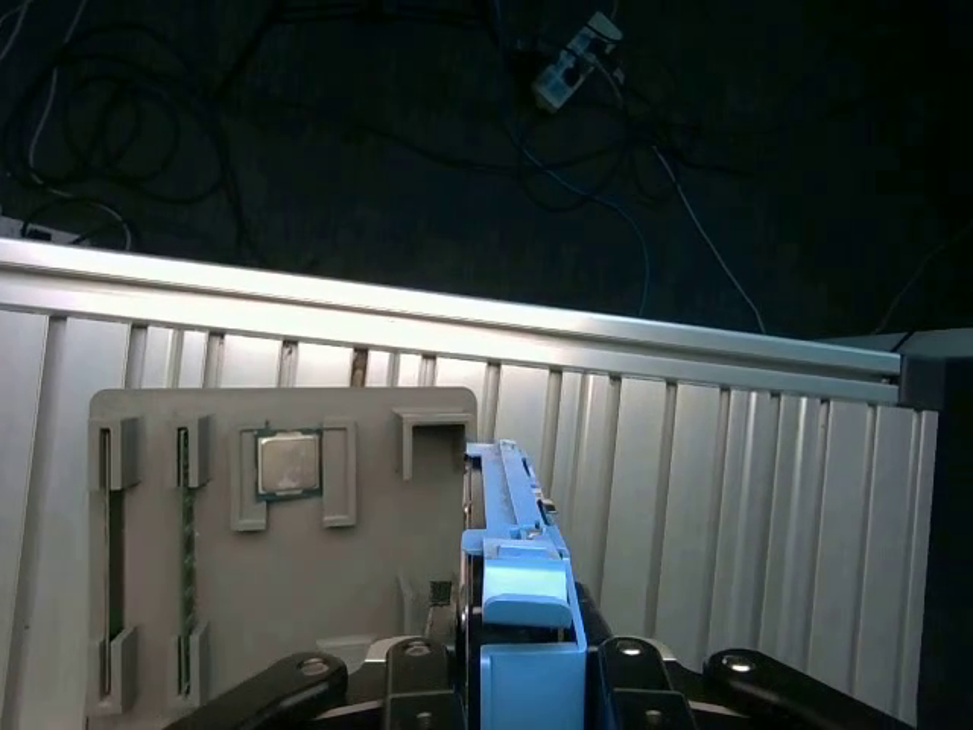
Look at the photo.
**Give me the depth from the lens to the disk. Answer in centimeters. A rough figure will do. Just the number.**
16

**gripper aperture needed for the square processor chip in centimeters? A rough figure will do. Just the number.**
3

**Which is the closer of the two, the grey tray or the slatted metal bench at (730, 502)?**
grey tray

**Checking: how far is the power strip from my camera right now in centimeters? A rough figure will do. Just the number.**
126

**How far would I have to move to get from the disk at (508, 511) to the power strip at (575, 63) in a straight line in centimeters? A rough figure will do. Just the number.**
131

